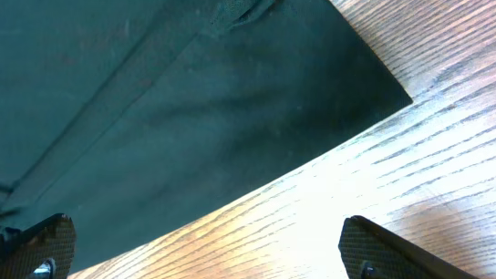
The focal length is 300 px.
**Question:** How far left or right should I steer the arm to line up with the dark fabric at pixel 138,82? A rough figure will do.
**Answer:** Best guess: 2 inches left.

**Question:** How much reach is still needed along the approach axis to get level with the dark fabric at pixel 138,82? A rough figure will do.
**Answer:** Still 6 inches.

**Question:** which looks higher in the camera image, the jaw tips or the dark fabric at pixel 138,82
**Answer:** In the camera image, the dark fabric at pixel 138,82 appears higher than the jaw tips.

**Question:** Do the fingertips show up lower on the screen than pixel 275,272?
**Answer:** No.

